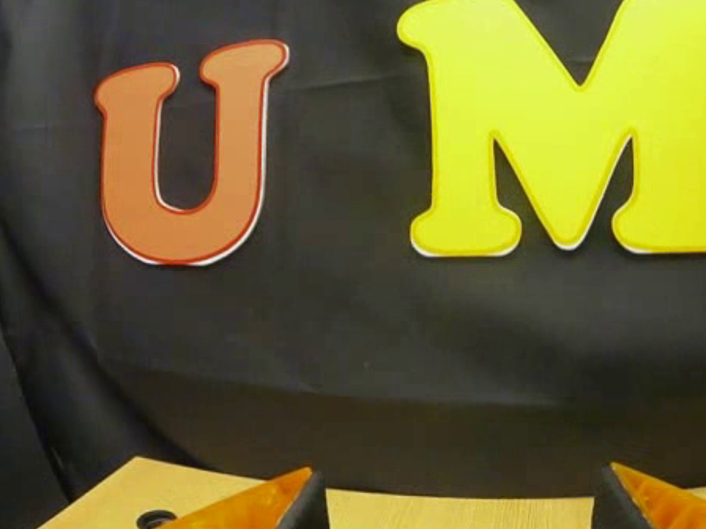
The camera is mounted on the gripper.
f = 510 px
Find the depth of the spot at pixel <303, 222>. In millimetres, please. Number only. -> 505
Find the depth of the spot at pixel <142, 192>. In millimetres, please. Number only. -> 556
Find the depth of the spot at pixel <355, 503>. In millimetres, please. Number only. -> 531
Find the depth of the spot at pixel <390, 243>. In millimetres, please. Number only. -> 482
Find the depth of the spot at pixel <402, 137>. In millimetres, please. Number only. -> 456
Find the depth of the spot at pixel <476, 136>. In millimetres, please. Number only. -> 424
